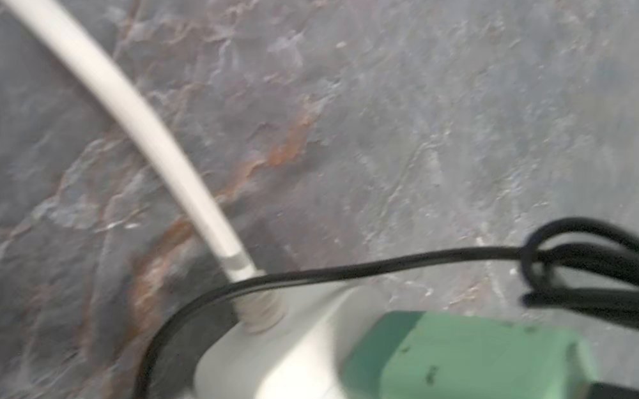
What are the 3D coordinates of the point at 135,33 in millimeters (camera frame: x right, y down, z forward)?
(-48, -40, 110)

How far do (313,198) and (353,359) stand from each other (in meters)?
0.055

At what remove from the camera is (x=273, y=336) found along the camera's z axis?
4.06 inches

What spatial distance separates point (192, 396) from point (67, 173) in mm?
62

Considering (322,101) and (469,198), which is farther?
(469,198)

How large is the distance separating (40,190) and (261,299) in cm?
5.8

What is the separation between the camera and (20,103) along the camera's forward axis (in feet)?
0.299

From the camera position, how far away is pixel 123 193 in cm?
10.3

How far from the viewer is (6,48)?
0.298ft

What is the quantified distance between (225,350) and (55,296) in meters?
0.043

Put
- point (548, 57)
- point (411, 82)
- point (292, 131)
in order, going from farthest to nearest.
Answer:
point (548, 57) > point (411, 82) > point (292, 131)

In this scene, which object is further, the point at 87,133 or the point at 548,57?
the point at 548,57

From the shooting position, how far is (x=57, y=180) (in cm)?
9.4

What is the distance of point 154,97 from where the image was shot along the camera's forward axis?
11.1 cm

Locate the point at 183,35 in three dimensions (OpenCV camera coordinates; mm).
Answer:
(-38, -42, 118)

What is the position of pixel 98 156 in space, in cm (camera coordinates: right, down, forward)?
(-5.4, -1.0, 10.0)

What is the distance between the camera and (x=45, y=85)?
95 mm

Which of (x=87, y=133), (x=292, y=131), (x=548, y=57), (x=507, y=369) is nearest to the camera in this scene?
(x=507, y=369)

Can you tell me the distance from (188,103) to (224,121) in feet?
0.037

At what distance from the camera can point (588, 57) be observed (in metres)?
0.282

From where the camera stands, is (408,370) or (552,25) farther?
(552,25)

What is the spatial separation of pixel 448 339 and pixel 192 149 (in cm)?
7.8

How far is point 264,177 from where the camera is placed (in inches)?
5.13
